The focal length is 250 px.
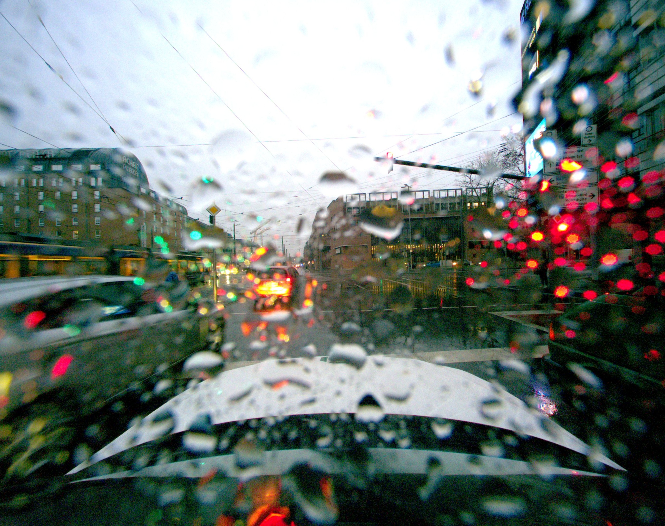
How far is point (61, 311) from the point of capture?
2.34m

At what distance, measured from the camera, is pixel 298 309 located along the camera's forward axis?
9525 millimetres

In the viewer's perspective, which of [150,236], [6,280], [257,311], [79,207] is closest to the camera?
[6,280]

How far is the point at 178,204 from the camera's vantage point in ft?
32.7

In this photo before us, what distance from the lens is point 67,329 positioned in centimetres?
209

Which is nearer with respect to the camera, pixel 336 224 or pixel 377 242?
pixel 377 242

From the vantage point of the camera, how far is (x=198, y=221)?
10393 mm

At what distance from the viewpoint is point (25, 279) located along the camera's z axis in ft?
6.68

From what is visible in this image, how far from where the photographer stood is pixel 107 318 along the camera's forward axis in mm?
2486

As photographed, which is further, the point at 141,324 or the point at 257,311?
the point at 257,311

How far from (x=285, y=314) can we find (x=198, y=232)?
507cm

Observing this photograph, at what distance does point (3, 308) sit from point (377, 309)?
7.27m

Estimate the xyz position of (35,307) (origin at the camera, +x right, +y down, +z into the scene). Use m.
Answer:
(-2.59, 0.39, 2.13)

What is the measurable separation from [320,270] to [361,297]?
200 ft

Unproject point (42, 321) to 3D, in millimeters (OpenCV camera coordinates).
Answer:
(-2766, 551, 2333)

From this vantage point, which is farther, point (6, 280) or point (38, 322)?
point (38, 322)

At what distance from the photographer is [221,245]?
10.8m

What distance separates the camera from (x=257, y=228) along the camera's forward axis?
11.3 metres

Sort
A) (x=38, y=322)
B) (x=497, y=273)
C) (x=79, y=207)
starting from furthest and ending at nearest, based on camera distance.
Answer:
(x=79, y=207), (x=497, y=273), (x=38, y=322)

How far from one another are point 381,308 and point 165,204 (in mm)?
9183

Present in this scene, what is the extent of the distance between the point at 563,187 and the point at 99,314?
16722mm

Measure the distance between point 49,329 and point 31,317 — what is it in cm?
76

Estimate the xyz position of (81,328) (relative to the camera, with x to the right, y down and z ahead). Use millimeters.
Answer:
(-2250, 585, 2193)
